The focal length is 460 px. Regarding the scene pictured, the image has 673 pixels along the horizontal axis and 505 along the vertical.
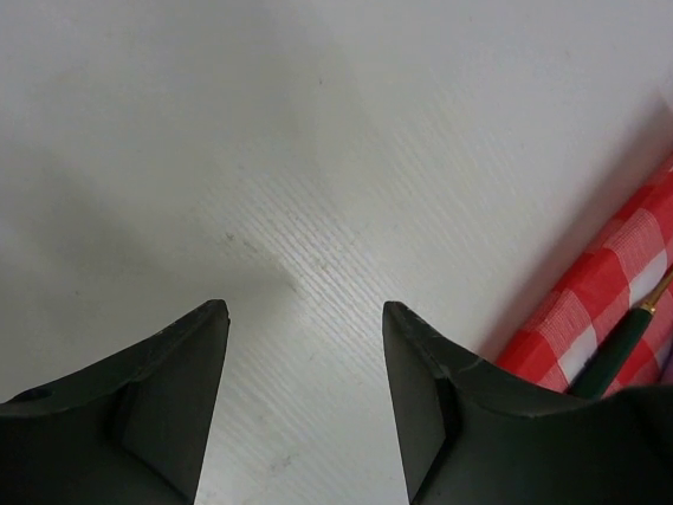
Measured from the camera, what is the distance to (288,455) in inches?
7.48

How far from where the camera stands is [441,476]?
0.08m

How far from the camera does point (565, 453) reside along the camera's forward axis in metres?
0.05

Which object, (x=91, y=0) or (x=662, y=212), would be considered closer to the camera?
(x=91, y=0)

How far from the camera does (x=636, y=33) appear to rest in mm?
256

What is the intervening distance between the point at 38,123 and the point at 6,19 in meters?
0.03

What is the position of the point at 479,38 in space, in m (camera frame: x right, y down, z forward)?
(0.066, -0.098, 0.214)

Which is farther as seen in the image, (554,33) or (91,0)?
(554,33)

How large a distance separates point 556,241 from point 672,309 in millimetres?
82

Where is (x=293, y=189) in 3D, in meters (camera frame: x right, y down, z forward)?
(-0.017, -0.025, 0.182)

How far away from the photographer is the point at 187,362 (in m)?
0.10

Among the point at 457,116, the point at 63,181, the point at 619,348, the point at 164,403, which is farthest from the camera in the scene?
the point at 619,348

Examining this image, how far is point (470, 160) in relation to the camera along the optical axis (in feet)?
0.71

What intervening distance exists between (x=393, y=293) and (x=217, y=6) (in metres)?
0.13

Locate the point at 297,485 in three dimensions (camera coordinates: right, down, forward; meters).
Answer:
(-0.017, 0.098, 0.193)

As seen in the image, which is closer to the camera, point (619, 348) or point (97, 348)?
point (97, 348)

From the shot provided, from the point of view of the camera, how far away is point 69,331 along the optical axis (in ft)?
0.50

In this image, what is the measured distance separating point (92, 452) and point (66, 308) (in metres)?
0.11

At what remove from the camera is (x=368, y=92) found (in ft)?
0.63

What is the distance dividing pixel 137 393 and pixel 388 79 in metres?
0.16

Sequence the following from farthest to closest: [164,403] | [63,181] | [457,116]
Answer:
[457,116] > [63,181] > [164,403]

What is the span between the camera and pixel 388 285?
0.665 feet
